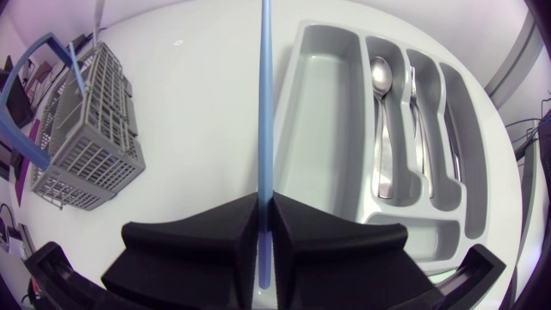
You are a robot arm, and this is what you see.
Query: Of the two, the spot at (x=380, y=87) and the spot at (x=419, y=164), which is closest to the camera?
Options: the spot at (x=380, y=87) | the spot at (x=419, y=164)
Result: the spot at (x=419, y=164)
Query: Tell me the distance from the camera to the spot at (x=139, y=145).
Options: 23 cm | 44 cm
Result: 23 cm
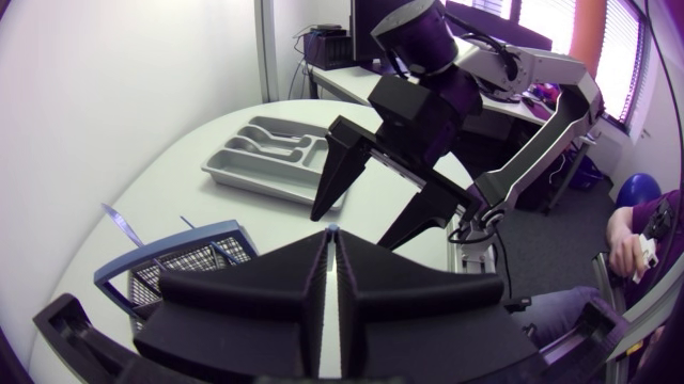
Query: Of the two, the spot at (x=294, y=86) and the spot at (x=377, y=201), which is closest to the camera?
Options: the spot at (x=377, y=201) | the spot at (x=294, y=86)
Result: the spot at (x=377, y=201)
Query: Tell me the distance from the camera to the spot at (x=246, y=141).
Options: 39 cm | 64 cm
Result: 64 cm
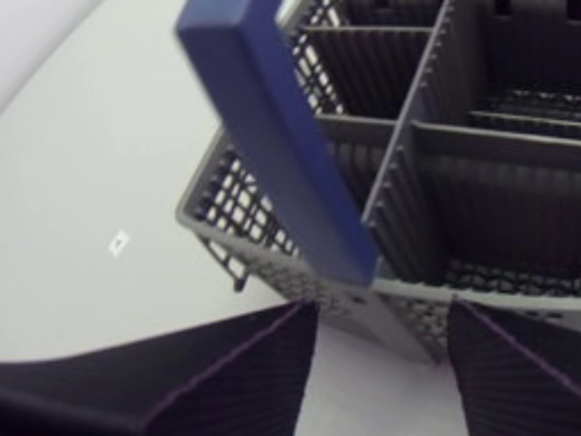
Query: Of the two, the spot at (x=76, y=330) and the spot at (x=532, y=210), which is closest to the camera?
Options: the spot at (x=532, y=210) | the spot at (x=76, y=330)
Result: the spot at (x=532, y=210)
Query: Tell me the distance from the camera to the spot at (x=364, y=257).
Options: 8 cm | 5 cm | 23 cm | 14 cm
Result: 14 cm
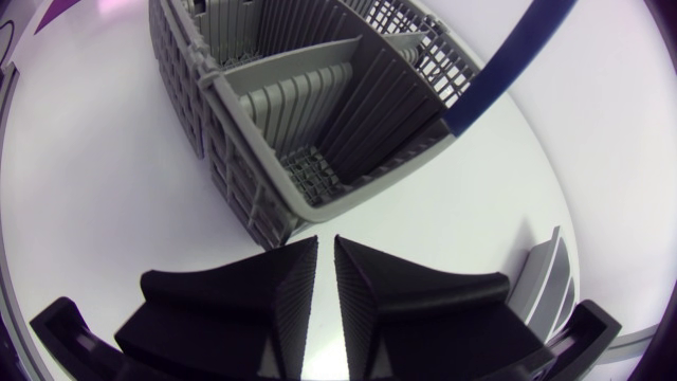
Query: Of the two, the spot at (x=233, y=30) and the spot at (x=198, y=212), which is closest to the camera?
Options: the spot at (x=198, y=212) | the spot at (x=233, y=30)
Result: the spot at (x=198, y=212)
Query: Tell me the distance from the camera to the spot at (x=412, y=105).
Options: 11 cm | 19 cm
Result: 11 cm
